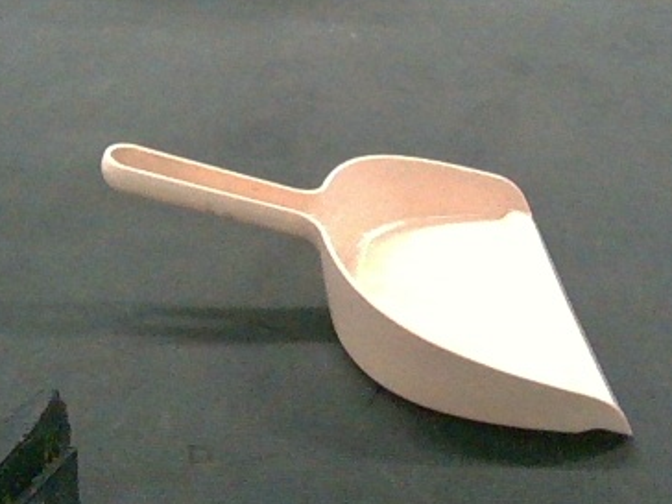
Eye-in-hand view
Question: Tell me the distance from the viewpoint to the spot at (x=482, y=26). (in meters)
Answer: 1.07

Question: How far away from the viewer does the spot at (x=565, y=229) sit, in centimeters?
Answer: 55

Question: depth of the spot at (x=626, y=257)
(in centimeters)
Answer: 52

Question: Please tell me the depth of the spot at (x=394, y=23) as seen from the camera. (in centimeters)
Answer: 109

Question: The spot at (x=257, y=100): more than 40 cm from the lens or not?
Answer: yes

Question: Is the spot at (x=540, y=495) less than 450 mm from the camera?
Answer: yes

